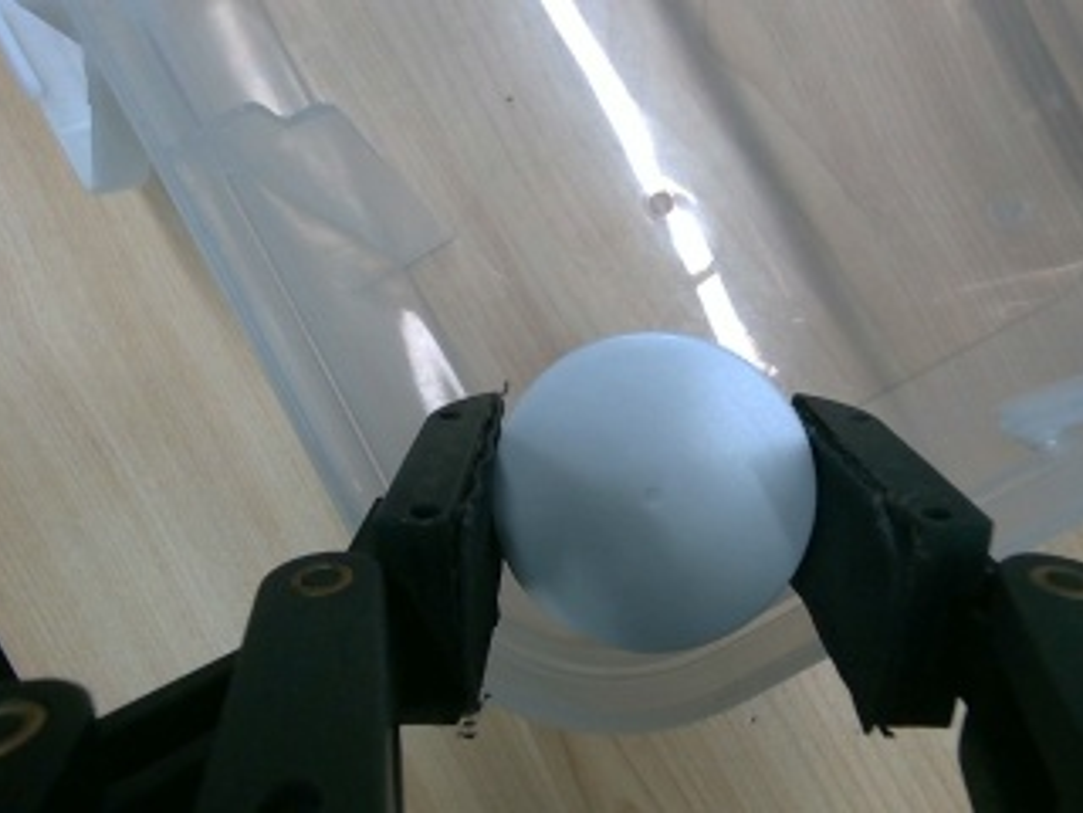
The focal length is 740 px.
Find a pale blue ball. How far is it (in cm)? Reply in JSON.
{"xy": [651, 492], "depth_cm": 8.2}
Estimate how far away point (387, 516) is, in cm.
7.2
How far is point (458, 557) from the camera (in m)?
0.073
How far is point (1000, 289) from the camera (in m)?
0.193
